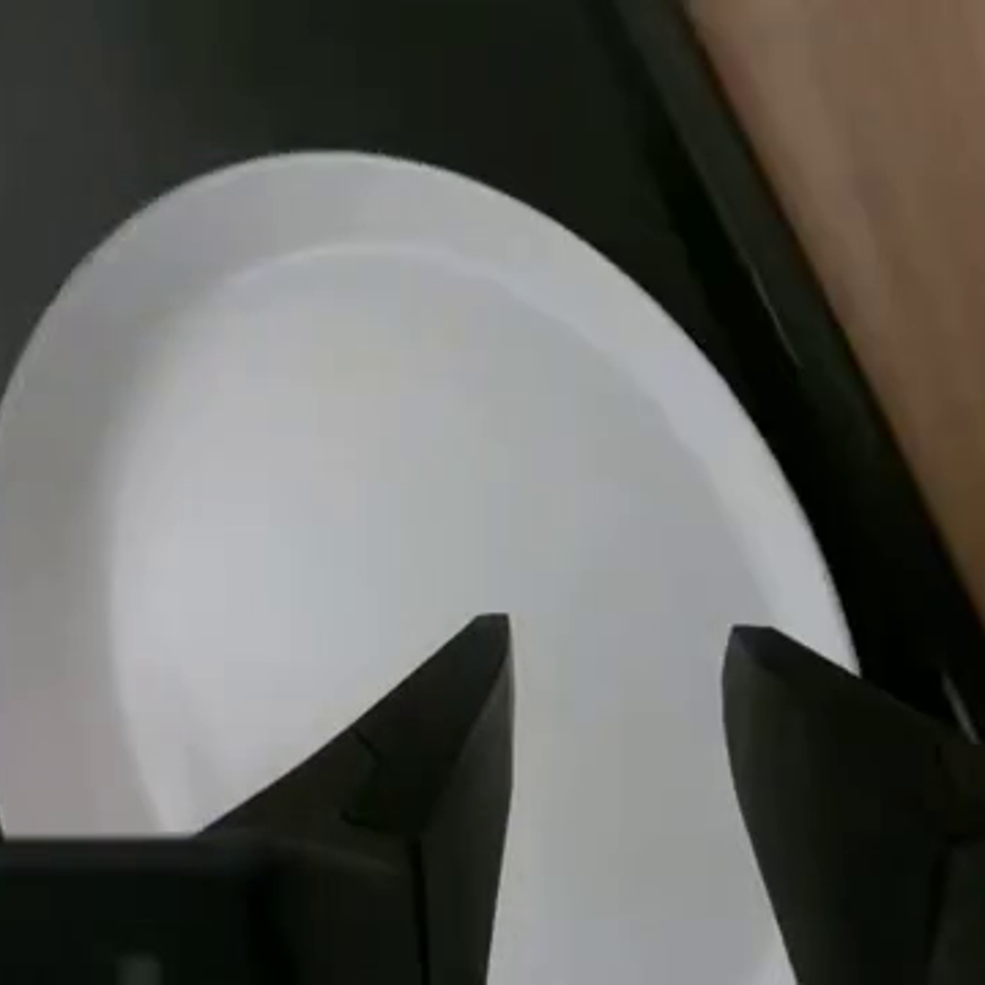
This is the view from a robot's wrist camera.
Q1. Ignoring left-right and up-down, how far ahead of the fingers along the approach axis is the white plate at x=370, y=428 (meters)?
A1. 0.161 meters.

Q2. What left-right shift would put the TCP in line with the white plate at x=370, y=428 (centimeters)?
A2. 6.1 centimeters to the left.

